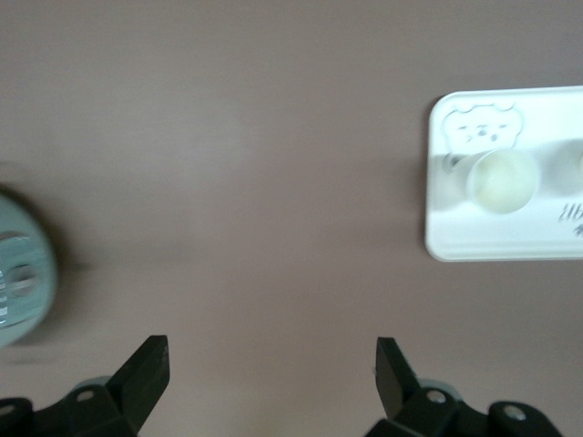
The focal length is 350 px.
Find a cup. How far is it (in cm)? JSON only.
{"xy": [498, 179], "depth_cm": 45.2}
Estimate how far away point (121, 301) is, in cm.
54.4
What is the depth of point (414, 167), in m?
0.48
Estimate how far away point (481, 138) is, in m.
0.46
